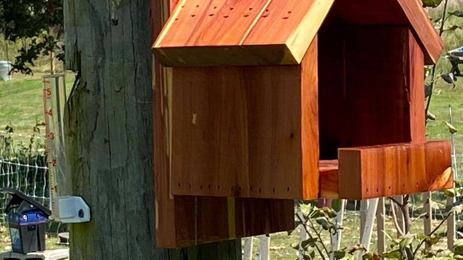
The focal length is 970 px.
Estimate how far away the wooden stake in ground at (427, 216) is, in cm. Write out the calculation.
Edges: (427, 192), (427, 235)
Physical size ≈ 21.2 cm
Size in the image = 235 − 192 = 43 px
Distance from the camera = focal length × physical size / size in the image = 970 × 21.2 / 43 = 478.2 cm
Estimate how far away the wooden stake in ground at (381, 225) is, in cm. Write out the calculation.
Edges: (380, 197), (381, 254)
Physical size ≈ 28.3 cm
Size in the image = √((381 − 380)² + (254 − 197)²) = 57 px
Distance from the camera = focal length × physical size / size in the image = 970 × 28.3 / 57 = 481.6 cm
